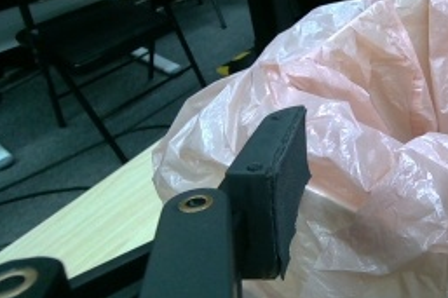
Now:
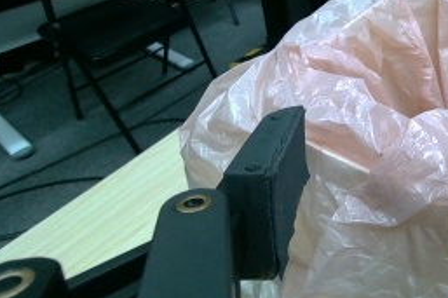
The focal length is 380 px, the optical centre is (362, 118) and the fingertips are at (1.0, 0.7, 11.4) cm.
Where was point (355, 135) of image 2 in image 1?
[340, 170]
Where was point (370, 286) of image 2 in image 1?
out of view
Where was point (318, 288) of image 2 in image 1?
out of view
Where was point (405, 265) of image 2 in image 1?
out of view
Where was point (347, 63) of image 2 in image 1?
[332, 80]
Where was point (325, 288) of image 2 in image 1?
out of view
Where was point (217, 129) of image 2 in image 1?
[189, 157]
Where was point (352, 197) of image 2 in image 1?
[338, 240]
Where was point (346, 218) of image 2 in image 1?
[330, 265]
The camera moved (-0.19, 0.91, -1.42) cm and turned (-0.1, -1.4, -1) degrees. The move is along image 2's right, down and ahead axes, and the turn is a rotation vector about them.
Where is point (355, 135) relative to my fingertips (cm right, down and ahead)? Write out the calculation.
In image 1: (340, 170)
Lens distortion: small
With the camera's turn undone = (340, 170) rotated by (0.1, 1.4, 1) degrees = (348, 169)
Shift in y = 169 - 135 = 34 px
Pixels from centre = 169 - 118 = 51 px
Depth = (focal length × move down - pixels from centre × move ahead) / shift = (380 × 0.91 - 51 × (-1.42)) / 34 = (345.8 - (-72.42)) / 34 = 418.22 / 34 = 12.3 cm
Right of the camera = (x - centre x) × depth / focal length = (355 - 362) × 12.3 / 380 = -0.2 cm
Down from the camera = (y - centre y) × depth / focal length = (135 - 118) × 12.3 / 380 = 0.6 cm
Offset = (right, down, depth) - fingertips = (-0.2, 0.6, 12.3) - (1.0, 0.7, 11.4) = (-1.2, -0.1, 0.9) cm
Between the fingers? maybe
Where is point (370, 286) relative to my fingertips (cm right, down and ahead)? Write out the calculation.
In image 1: out of view, so can't triangulate
Estimated depth ≈ 12.1 cm
Right of the camera = (x - centre x) × depth / focal length = (370 - 362) × 12.1 / 380 = 0.3 cm
Down from the camera = (y - centre y) × depth / focal length = (286 - 118) × 12.1 / 380 = 5.3 cm
Offset = (right, down, depth) - fingertips = (0.3, 5.3, 12.1) - (1.0, 0.7, 11.4) = (-0.7, 4.6, 0.7) cm
Between the fingers? no
